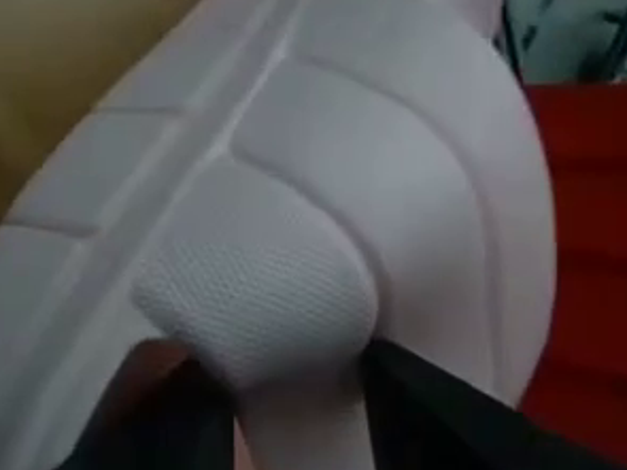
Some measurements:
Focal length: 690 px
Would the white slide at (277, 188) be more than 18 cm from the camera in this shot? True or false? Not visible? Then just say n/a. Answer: false
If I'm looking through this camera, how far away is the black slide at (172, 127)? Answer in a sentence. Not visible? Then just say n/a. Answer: n/a
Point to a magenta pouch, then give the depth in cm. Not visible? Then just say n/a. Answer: n/a
